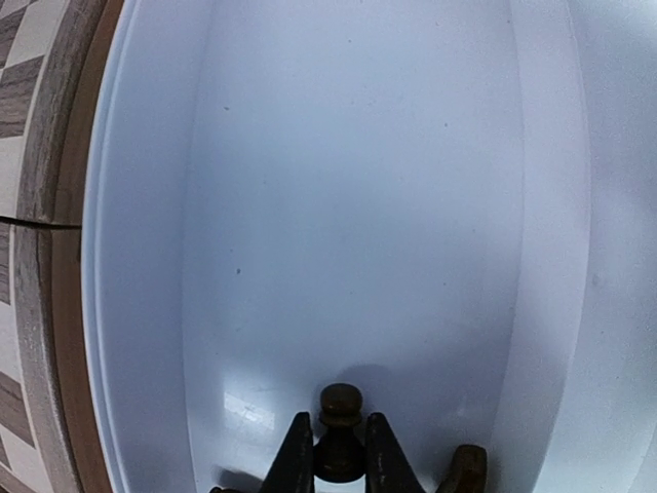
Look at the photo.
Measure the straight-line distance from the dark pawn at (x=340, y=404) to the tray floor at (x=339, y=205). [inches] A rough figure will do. Roughly 2 in.
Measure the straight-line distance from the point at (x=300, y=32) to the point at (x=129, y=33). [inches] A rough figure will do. Roughly 2 in.
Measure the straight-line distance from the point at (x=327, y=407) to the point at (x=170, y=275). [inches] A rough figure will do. Roughly 2 in.
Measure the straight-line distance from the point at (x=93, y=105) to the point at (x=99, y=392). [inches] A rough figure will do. Roughly 3 in.
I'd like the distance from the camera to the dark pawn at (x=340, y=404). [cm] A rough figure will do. Looks like 9 cm.
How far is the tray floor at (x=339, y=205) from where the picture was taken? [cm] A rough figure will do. It's about 9 cm away.
